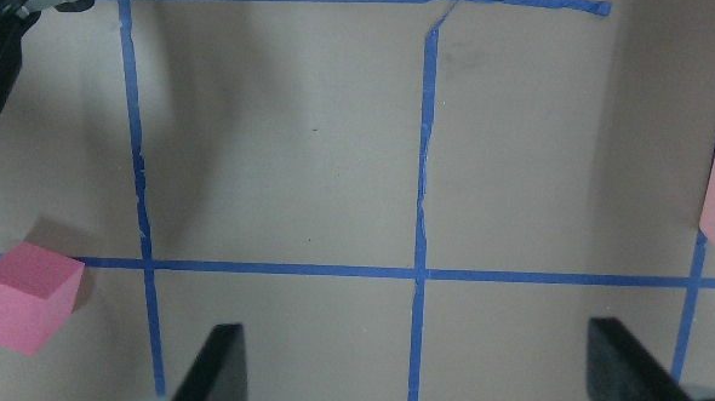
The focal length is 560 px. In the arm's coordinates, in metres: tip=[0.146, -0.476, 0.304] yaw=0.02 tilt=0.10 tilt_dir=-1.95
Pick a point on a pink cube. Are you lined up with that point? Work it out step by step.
Pink cube: pixel (30, 286)
Going straight down, the gripper lands at: (403, 128)
Offset right in the picture ≈ -0.306 m
Offset up in the picture ≈ -0.122 m
Picture right, in the arm's axes = (cos(yaw), sin(yaw)) = (cos(0.02), sin(0.02)) = (1.000, 0.020)
Picture up, in the arm's axes = (-sin(yaw), cos(yaw)) = (-0.020, 1.000)
Move = offset right × picture right + offset up × picture up = -0.306 × (1.000, 0.020) + (-0.122) × (-0.020, 1.000) = (-0.304, -0.128) m
Goal = tip + move = (0.146, -0.476) + (-0.304, -0.128) = (-0.158, -0.604) m
Distance to move = √((-0.304)² + (-0.128)²) = 0.330 m
Lined up (within 0.02 m)? 0.330 ≥ 0.02, so no
